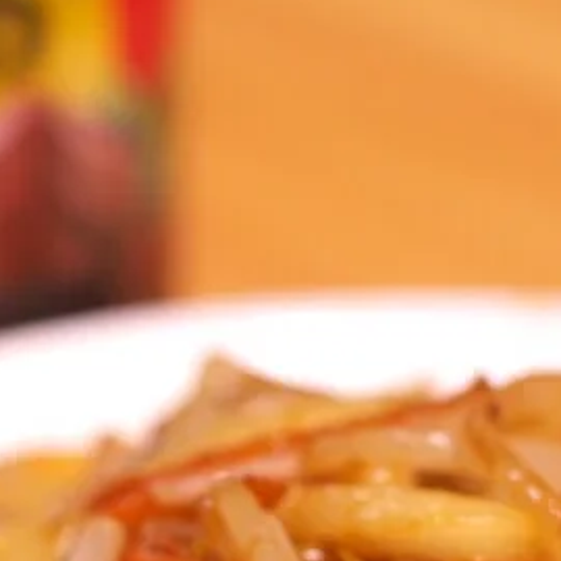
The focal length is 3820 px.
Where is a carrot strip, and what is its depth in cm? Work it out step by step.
Location: (250, 460)
Endpoints: (96, 510), (466, 389)
Apparent size = √((466 − 96)² + (510 − 389)²) = 389 px
Actual size ≈ 4.4 cm
Depth = focal length × actual size / apparent size = 3820 × 4.4 / 389 = 43.2 cm
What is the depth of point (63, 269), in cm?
54.3
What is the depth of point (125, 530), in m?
0.427
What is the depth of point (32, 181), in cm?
53.5
